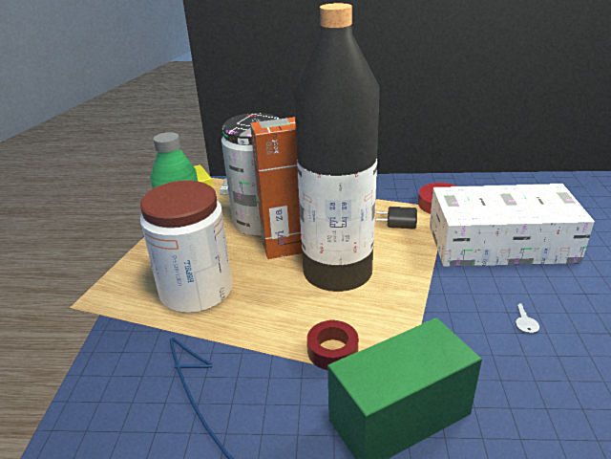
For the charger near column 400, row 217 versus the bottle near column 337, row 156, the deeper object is the charger.
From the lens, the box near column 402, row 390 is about 41cm away.
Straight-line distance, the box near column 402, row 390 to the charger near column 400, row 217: 35cm.
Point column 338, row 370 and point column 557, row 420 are 21cm apart.
